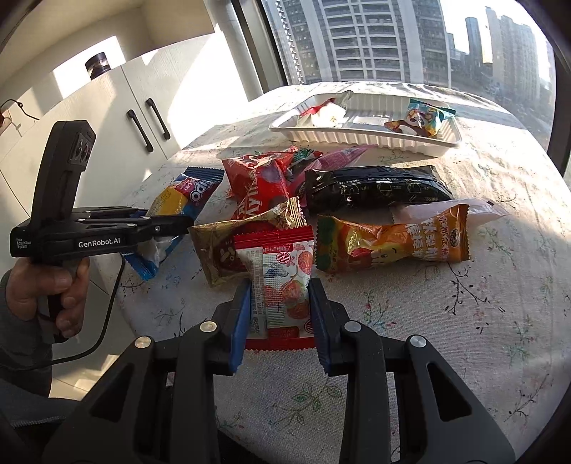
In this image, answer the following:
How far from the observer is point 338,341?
0.07 m

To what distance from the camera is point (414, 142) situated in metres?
0.22

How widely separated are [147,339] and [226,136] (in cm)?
46.4

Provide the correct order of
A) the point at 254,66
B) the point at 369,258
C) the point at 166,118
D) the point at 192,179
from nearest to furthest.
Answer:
the point at 369,258, the point at 192,179, the point at 166,118, the point at 254,66

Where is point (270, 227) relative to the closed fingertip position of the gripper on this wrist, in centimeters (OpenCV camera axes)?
(-0.7, -3.8, 2.6)

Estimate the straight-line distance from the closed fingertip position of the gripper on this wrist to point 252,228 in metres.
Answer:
0.05

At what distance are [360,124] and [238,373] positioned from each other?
374 mm

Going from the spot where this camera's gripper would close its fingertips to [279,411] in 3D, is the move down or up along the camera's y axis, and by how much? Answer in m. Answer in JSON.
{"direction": "down", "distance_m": 0.069}

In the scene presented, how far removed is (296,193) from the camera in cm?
20.1

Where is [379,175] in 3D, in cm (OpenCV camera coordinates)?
(8.5, -4.6, 17.1)

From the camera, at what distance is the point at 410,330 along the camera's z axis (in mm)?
110

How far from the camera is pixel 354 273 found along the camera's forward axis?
15.1 cm

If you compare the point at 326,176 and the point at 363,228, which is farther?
the point at 326,176

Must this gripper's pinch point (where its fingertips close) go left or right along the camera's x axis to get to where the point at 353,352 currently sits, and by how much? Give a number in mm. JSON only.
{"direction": "right", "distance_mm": 24}

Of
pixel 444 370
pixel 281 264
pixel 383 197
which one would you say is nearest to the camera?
pixel 444 370

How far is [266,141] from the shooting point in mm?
355

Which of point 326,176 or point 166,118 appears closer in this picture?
point 326,176

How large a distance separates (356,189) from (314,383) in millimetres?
145

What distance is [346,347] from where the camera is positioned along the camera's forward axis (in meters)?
0.07

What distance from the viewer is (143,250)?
18.0 cm

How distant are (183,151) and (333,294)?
1.585ft

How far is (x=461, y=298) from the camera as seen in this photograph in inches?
4.27

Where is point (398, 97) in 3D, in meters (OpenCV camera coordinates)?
(0.225, -0.250, 0.316)

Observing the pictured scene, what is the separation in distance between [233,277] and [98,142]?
0.50 meters

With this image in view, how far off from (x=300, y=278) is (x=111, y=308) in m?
0.23

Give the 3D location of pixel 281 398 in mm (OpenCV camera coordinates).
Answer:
(1, 99, 103)
